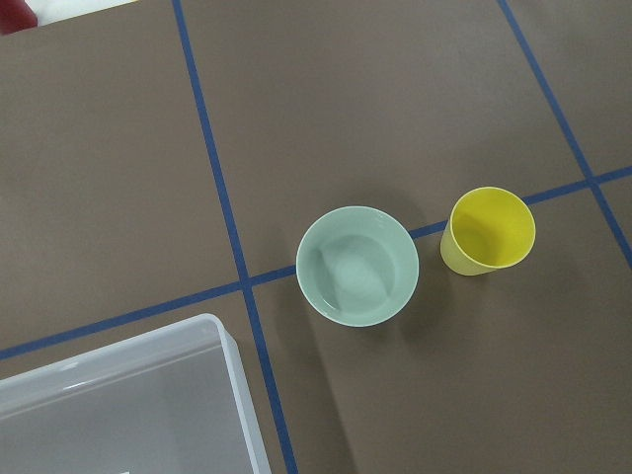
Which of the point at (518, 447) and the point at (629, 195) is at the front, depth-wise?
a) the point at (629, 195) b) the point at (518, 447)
b

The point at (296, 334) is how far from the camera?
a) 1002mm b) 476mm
b

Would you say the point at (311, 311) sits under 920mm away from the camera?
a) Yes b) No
a

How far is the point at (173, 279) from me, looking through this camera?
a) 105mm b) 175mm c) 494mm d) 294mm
c

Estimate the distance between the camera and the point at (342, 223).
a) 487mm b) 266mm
a

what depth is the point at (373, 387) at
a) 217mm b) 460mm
b

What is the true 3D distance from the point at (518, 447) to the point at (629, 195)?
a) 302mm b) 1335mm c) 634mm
a

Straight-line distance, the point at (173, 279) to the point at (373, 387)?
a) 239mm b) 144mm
a

